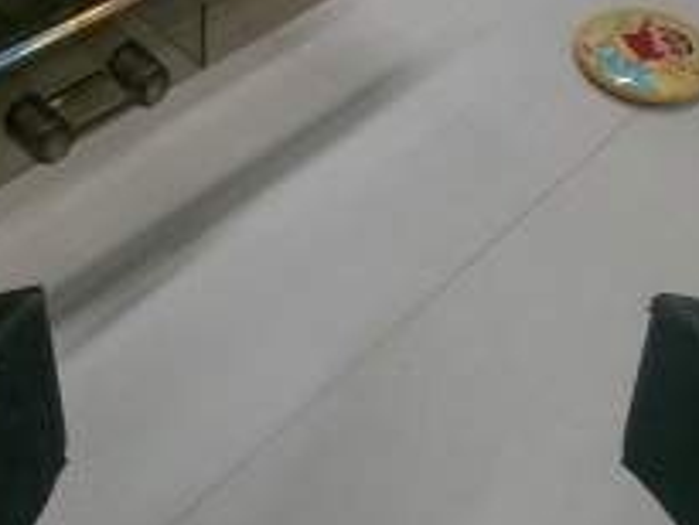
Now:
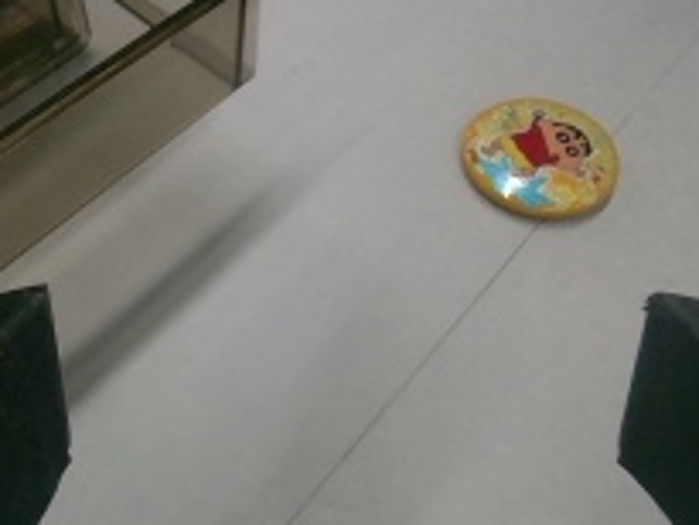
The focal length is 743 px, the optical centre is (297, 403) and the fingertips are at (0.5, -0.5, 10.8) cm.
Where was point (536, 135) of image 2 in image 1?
[645, 36]
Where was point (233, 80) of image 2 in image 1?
out of view
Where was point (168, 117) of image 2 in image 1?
out of view
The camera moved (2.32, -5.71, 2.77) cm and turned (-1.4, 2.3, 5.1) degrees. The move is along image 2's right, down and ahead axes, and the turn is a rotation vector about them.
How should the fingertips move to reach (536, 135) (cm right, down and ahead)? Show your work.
Match in image 1: (645, 36)
Lens distortion: small
With the camera's turn undone = (645, 36) rotated by (1.4, -2.3, -5.1) degrees = (579, -9)
Shift in y = -9 - 135 = -144 px
Pixels from centre = -9 - 403 = -412 px
Depth = (focal length · move down - pixels from centre · move ahead) / shift = (743 · (-5.71) - (-412) · 2.77) / (-144) = (-4242.53 - (-1141.24)) / (-144) = -3101.29 / (-144) = 21.5 cm
Right of the camera = (x - centre x) · depth / focal length = (536 - 297) · 21.5 / 743 = 6.9 cm
Down from the camera = (y - centre y) · depth / focal length = (135 - 403) · 21.5 / 743 = -7.8 cm
From the fingertips = (right, down, depth) - fingertips = (6.9, -7.8, 21.5) - (0.5, -0.5, 10.8) = (6.4, -7.3, 10.7) cm
If I closed now, would that point be between the fingertips? no
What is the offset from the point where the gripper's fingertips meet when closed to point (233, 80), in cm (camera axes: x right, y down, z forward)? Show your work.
Match in image 1: out of view, so can't triangulate
Depth ≈ 17.0 cm
Right of the camera = (x - centre x) · depth / focal length = (233 - 297) · 17.0 / 743 = -1.5 cm
Down from the camera = (y - centre y) · depth / focal length = (80 - 403) · 17.0 / 743 = -7.4 cm
From the fingertips = (right, down, depth) - fingertips = (-1.5, -7.4, 17.0) - (0.5, -0.5, 10.8) = (-2.0, -6.9, 6.2) cm
If I closed now, would that point be between the fingertips? no
